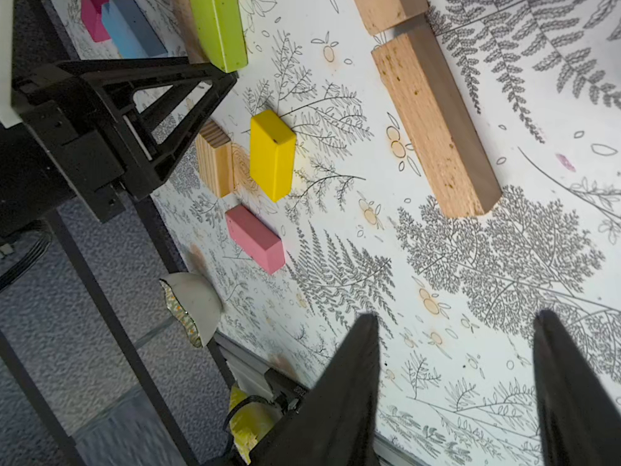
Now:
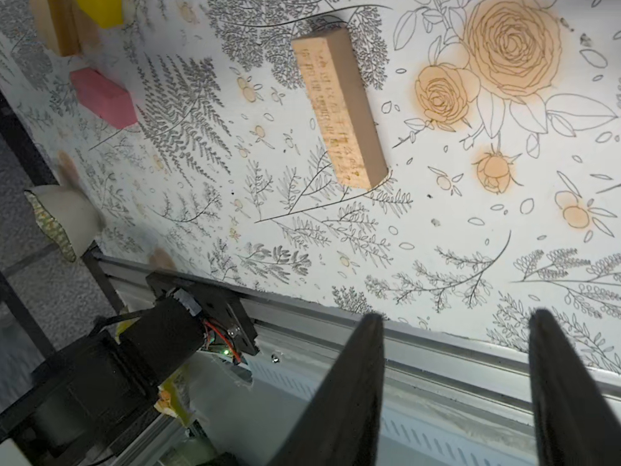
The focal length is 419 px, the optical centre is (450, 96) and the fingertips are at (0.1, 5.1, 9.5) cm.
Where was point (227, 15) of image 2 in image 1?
[421, 238]
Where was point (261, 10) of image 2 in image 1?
[469, 254]
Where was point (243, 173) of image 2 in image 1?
[404, 357]
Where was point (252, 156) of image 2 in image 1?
[419, 350]
